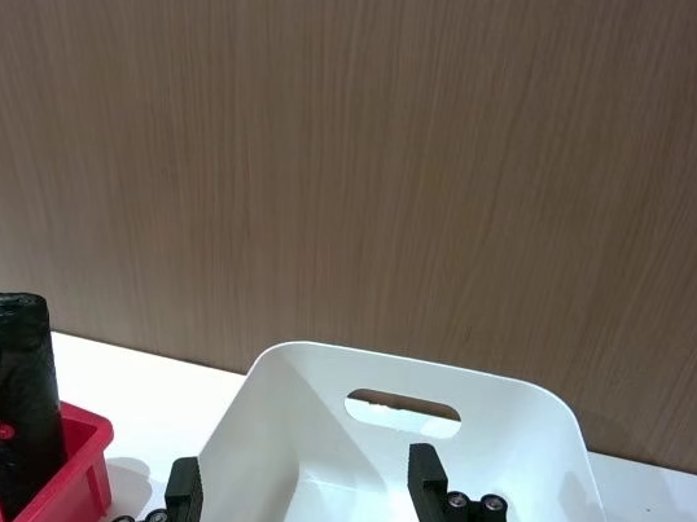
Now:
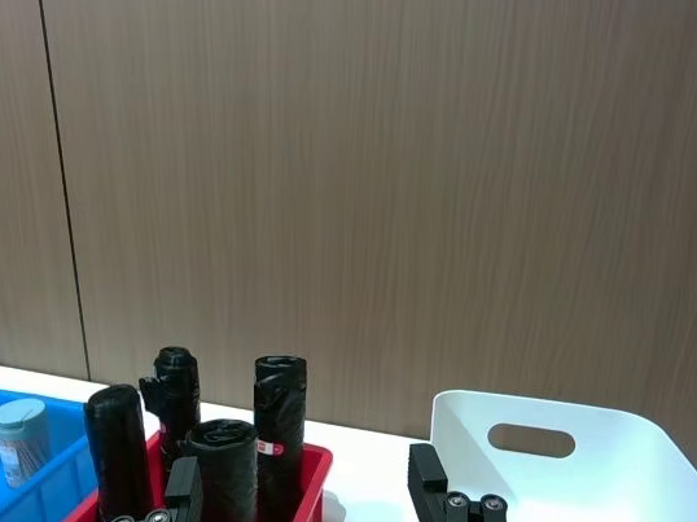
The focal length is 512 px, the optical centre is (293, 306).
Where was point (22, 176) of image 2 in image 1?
out of view
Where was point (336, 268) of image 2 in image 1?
[165, 152]
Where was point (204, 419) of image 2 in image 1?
hidden
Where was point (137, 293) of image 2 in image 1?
out of view
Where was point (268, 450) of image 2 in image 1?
out of view
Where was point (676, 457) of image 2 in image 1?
[584, 465]
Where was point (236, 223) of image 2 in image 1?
[26, 82]
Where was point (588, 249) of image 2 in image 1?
[517, 127]
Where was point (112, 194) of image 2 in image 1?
out of view
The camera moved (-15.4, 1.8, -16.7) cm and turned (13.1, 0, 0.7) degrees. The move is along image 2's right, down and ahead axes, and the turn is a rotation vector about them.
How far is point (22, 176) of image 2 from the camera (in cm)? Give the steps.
In image 1: out of view, so can't triangulate
Depth by eye ≈ 68.8 cm
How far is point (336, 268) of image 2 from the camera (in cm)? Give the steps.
In image 1: (165, 152)
Lens distortion: small
With the camera's turn undone = (165, 152) rotated by (-13.1, 0, -0.7) degrees = (169, 275)
Parallax in x = 169 − 336 = -167 px
Pixels from centre = 169 − 293 = -124 px
Depth = (focal length × move right − pixels from centre × move ahead) / parallax = (512 × (-15.4) − (-124) × (-16.7)) / (-167) = (-7884.8 − 2070.8) / (-167) = -9955.6 / (-167) = 59.6 cm
